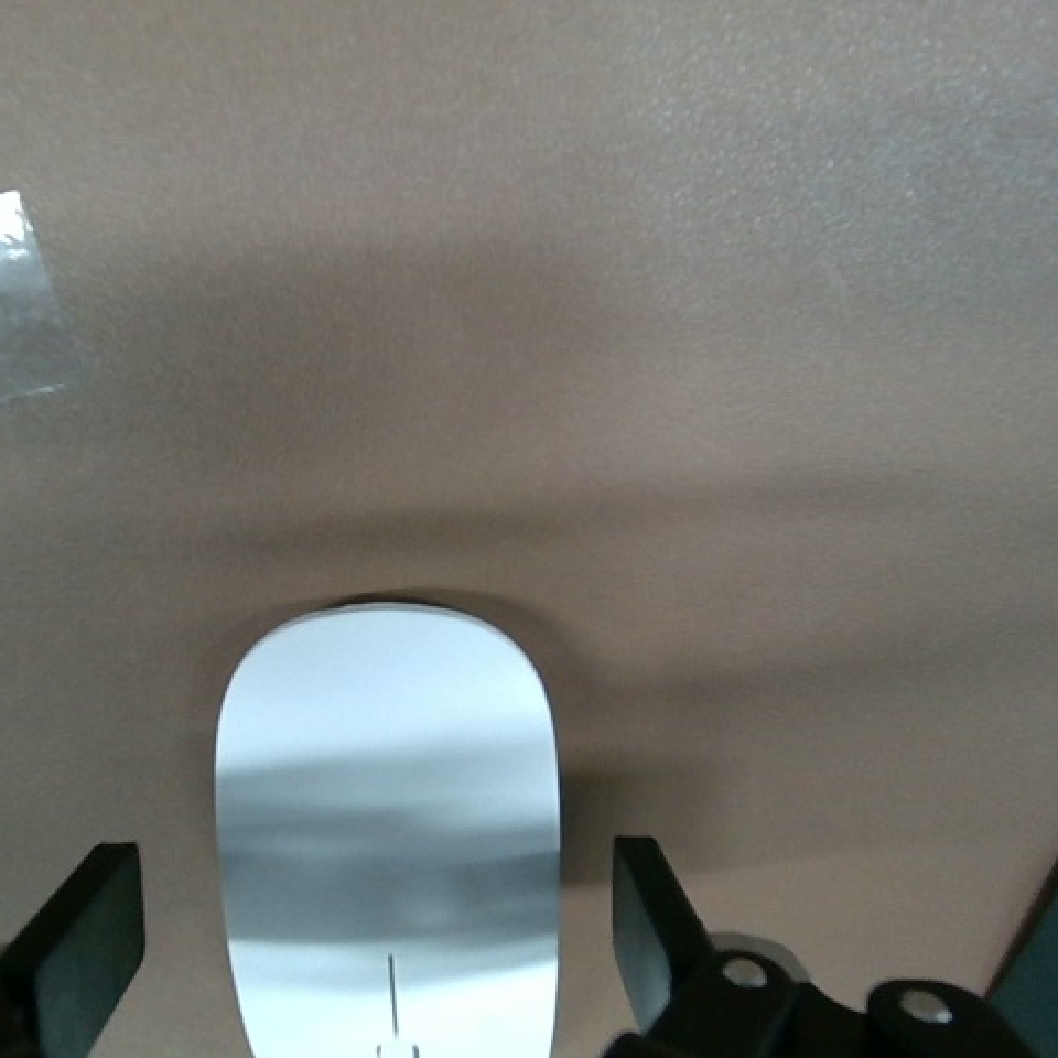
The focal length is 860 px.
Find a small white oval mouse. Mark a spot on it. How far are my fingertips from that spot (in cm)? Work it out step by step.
Where the fingertips would meet: pixel (380, 861), depth: about 16.4 cm
Small white oval mouse: pixel (386, 732), depth: about 14.3 cm
Ahead = object depth - fingertip depth = 14.3 - 16.4 = -2.1 cm
Right of the fingertips: about 0.2 cm
Down from the fingertips: about -3.0 cm
Straight-line distance = sqrt(ahead^2 + right^2 + down^2) = sqrt((-2.1)^2 + 0.2^2 + (-3.0)^2) = 3.7 cm
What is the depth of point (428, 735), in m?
0.143
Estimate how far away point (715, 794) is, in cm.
16.0
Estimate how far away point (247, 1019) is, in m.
0.155
